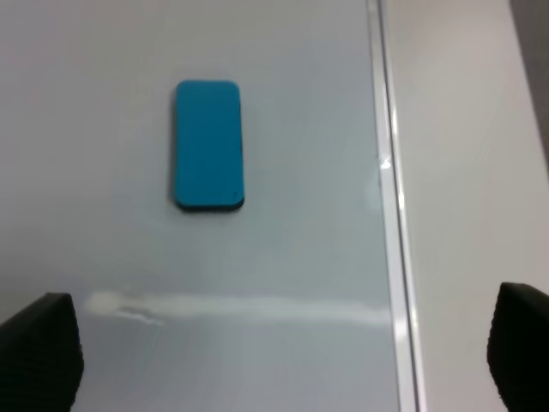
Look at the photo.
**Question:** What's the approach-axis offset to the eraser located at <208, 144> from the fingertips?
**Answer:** about 294mm

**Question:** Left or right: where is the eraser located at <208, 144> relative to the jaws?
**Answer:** left

